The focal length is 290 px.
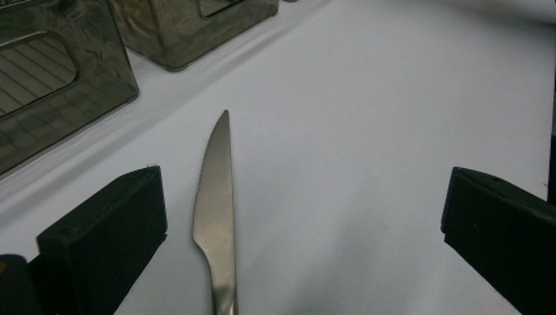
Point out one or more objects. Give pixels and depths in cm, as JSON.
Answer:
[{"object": "steel table knife", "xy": [219, 190], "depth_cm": 16.1}]

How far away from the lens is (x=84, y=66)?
16.5 cm

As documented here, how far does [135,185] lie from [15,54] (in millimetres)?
248

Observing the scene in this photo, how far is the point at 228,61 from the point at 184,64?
0.124 ft

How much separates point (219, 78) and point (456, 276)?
20.5cm

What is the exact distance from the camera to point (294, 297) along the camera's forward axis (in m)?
0.13

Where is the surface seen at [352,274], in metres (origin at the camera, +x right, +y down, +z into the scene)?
(0.036, 0.058, 0.140)

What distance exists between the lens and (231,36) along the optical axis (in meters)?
0.26

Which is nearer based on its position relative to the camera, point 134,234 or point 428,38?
point 134,234

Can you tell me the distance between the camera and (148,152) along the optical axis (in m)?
0.18

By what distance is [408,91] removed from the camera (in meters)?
0.24

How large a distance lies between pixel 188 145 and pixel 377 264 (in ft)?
0.43

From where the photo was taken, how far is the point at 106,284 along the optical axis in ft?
0.21

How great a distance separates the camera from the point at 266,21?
0.964ft

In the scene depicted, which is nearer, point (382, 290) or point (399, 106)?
point (382, 290)

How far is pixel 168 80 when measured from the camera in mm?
224

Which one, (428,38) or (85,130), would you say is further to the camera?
(428,38)

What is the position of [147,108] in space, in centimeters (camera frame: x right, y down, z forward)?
(-9.3, -3.5, 20.3)
